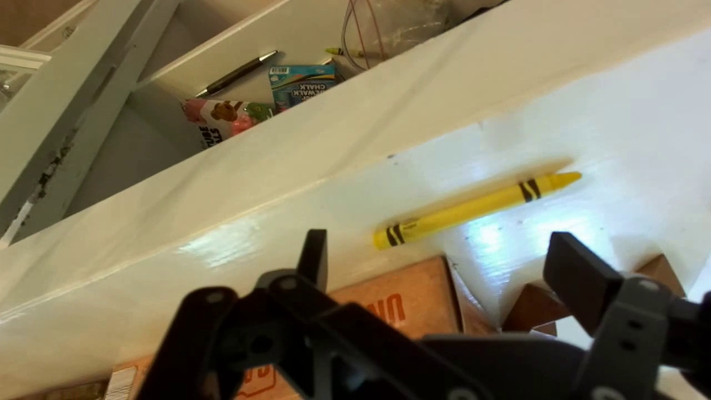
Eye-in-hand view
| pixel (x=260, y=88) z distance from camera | 22.3 inches |
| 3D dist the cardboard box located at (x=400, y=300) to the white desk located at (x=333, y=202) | 2.6 inches |
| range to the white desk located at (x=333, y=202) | 6.8 inches |
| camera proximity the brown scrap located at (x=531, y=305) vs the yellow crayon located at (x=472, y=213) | the yellow crayon |
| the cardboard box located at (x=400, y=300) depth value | 8.0 inches |
